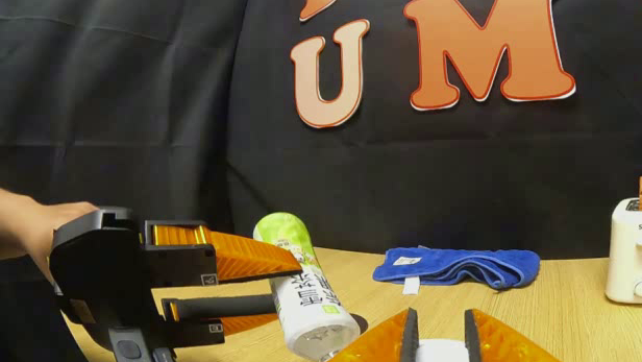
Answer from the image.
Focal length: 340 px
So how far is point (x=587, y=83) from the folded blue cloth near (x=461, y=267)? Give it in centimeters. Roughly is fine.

~43 centimeters

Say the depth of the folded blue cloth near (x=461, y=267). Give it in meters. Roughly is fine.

~0.52 meters

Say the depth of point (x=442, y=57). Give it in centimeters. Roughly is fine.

~59 centimeters

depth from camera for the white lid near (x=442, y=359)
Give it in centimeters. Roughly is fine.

~11 centimeters

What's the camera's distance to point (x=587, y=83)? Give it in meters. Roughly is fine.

~0.40 meters

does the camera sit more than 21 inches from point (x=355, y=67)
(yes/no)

yes

